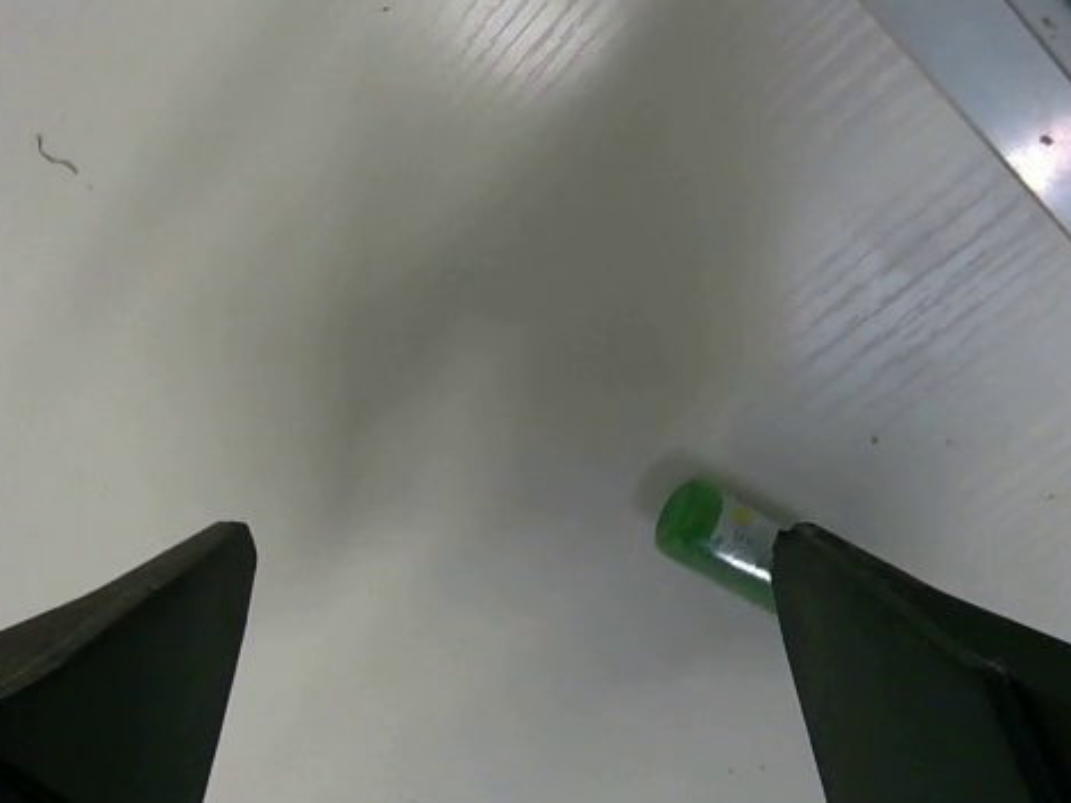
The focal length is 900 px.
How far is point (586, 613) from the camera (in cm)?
21.3
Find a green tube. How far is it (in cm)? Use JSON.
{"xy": [715, 534], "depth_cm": 19.1}
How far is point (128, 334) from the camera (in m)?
0.19
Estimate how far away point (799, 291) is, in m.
0.17
